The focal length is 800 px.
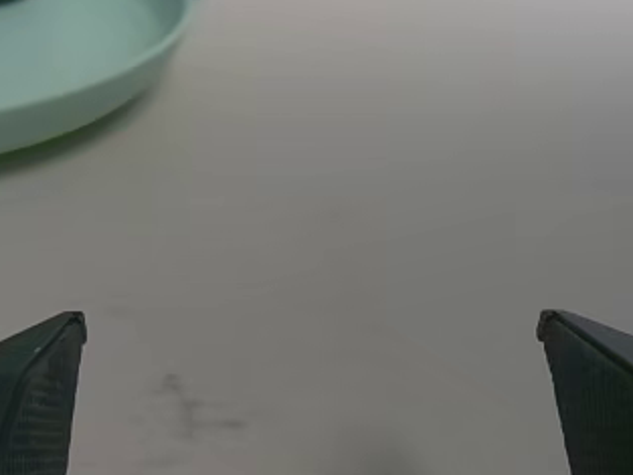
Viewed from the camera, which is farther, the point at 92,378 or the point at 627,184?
the point at 627,184

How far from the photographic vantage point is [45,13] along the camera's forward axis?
0.30m

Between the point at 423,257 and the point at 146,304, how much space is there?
78mm

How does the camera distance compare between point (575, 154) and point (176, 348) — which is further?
point (575, 154)

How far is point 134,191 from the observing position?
0.23 m

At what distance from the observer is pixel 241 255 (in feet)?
0.71

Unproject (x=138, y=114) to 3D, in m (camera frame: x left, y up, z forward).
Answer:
(0.059, 0.040, 0.262)

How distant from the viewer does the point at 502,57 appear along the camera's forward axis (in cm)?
33.4

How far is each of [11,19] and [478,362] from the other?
21.3 centimetres

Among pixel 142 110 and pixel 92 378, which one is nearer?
pixel 92 378

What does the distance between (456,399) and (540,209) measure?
3.49 inches

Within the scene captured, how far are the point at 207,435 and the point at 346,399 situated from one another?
34 millimetres

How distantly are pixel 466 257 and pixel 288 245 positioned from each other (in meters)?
0.05

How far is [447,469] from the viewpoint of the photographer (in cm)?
17.1

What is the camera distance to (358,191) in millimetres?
247

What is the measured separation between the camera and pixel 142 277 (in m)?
0.20

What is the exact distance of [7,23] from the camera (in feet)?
0.95

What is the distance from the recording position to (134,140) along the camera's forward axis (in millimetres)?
249

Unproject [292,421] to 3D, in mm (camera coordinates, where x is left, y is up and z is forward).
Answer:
(5, -41, 174)

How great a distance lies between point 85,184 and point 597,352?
0.16 m

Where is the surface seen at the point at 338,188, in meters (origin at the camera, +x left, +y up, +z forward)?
(-0.006, 0.014, 0.247)
